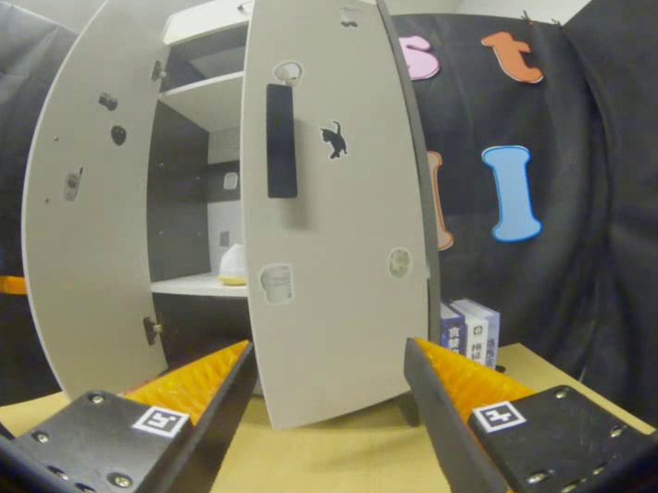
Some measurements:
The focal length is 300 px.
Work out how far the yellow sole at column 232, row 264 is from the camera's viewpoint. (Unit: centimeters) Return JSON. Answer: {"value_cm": 49.0}
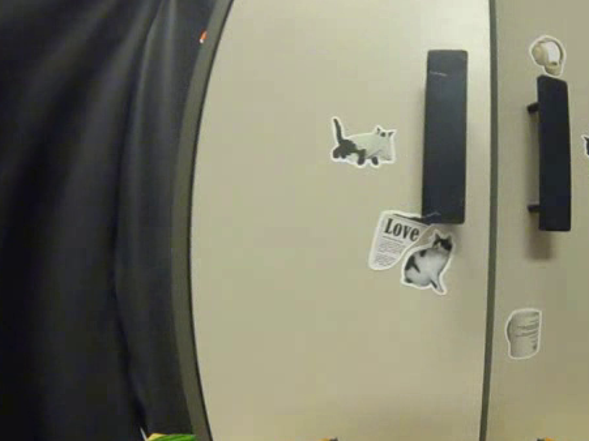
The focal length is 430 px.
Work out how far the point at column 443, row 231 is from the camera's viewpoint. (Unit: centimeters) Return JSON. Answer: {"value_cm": 28.0}
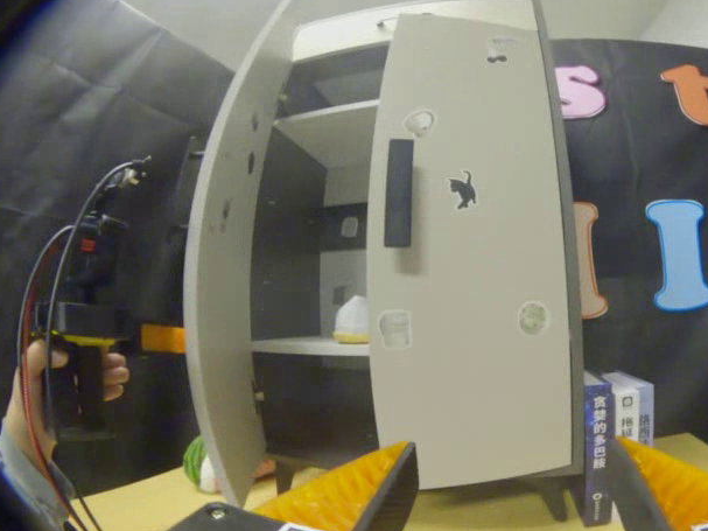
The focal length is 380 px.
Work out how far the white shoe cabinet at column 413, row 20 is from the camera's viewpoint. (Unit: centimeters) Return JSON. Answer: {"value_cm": 53.0}
